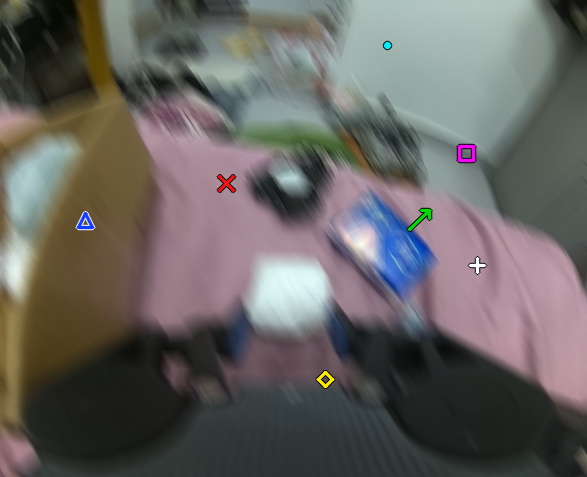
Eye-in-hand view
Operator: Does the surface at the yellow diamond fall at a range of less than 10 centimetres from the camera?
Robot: Nope.
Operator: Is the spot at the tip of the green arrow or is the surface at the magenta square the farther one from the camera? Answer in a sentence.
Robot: The surface at the magenta square is the more distant one.
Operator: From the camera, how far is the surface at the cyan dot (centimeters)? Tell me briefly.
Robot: About 80.1 centimetres from the camera.
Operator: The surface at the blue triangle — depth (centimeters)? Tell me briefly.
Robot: Looks like 10.6 centimetres.
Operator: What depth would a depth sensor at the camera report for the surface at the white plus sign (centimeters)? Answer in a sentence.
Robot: The camera is 22.3 centimetres from the surface at the white plus sign.
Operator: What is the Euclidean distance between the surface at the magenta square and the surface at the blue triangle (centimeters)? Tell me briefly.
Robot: approx 147.0 centimetres
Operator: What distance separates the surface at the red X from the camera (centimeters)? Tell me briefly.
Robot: Maybe 22.8 centimetres.
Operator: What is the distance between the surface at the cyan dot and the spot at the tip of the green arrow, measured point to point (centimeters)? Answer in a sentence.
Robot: I get 95.8 centimetres.
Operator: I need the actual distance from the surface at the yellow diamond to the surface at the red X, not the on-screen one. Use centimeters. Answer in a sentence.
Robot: I'd say 17.4 centimetres.
